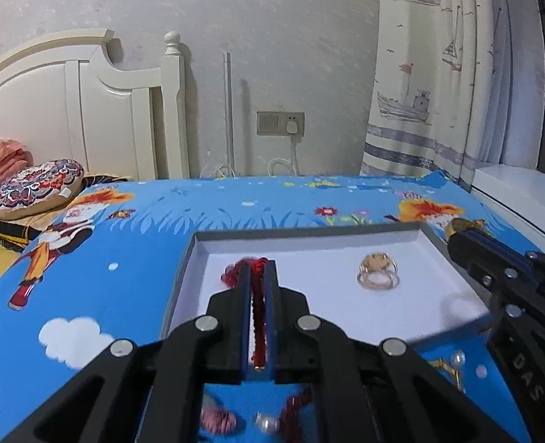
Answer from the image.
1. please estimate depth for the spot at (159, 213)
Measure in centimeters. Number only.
41.0
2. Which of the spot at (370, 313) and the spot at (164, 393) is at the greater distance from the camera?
spot at (370, 313)
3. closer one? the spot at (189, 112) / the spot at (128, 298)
spot at (128, 298)
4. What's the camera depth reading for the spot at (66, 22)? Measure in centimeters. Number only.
68.1
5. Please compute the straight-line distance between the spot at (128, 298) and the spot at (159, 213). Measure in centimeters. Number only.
19.3
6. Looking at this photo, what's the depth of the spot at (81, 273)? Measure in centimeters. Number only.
27.0
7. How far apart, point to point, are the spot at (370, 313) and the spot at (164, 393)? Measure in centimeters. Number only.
22.3
